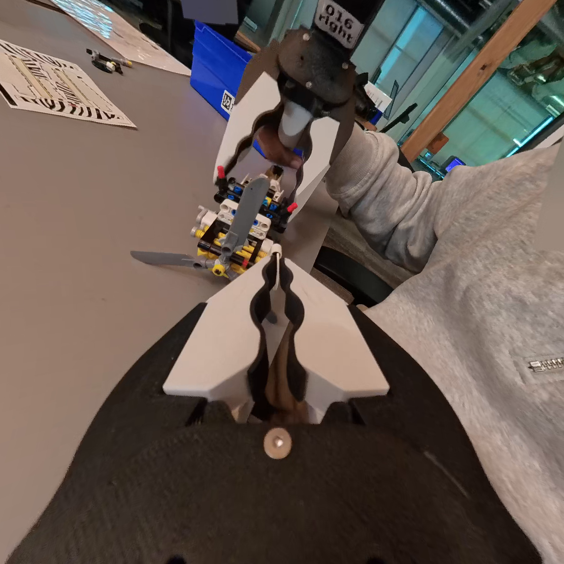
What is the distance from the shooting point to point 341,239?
1703 millimetres

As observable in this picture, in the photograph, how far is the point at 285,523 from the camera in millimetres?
40

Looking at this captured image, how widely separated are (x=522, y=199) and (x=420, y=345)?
6.81 inches

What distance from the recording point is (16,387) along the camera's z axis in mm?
101

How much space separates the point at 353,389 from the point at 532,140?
77.6 cm

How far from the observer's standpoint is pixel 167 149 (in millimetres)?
292

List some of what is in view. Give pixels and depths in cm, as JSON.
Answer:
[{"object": "thin white pin", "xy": [278, 268], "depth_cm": 13.4}, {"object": "table", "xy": [92, 244], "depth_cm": 16.1}, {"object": "lego model", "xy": [242, 226], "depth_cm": 14.0}]

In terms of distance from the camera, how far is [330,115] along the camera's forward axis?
0.693 feet

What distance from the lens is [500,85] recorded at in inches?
167.94

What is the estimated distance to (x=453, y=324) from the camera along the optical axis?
21.3 cm

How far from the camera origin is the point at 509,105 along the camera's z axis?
431.2 centimetres

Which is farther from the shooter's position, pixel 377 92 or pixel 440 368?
pixel 377 92

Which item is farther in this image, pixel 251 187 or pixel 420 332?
pixel 420 332

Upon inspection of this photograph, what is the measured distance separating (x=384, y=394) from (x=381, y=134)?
0.382 metres

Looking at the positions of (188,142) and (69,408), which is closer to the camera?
(69,408)

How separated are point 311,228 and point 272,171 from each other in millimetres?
112

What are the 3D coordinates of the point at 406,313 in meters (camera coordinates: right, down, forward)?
(0.134, 0.034, 0.255)

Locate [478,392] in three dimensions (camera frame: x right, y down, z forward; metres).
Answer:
(0.139, 0.078, 0.167)
